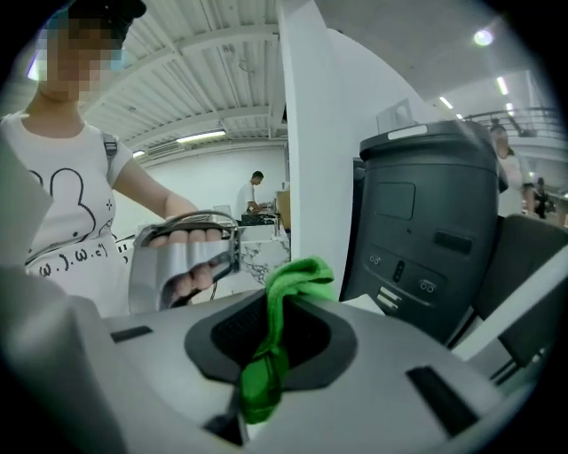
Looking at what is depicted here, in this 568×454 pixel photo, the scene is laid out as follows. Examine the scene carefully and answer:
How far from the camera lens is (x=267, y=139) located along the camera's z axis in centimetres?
330.0

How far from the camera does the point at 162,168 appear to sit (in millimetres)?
3342

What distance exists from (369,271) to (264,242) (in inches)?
24.02

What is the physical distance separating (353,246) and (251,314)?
2.175 ft

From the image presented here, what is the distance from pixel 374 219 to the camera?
1.551ft

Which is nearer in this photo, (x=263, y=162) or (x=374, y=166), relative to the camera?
(x=374, y=166)

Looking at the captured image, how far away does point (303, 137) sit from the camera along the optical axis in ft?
1.47

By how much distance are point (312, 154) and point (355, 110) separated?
4.668 feet

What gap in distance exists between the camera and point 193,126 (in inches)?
86.69

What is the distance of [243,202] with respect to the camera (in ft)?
6.82

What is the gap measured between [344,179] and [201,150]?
4166 mm

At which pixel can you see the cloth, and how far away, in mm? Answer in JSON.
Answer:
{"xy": [275, 337], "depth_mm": 91}

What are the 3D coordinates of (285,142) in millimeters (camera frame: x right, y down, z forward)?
(214, -2301, 3310)

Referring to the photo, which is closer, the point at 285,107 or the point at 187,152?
the point at 285,107

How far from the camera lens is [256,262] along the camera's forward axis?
895 millimetres

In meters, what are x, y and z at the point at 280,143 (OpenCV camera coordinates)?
(0.068, -2.266, 3.306)

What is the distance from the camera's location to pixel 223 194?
368.6 cm

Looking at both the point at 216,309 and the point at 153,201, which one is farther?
the point at 153,201
